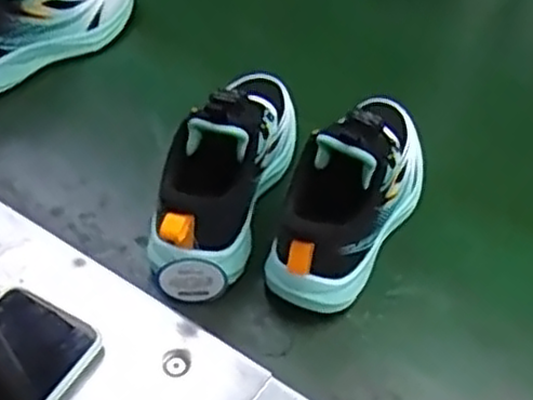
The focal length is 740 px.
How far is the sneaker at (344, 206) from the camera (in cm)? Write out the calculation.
Edge pixels: (391, 99), (307, 311)
Actual span across the view ≈ 17.0 cm
Span in the image = sqrt((391 - 307)^2 + (311 - 99)^2) = 228 px
Depth = focal length * actual span / span in the image = 740 * 17.0 / 228 = 55.2 cm
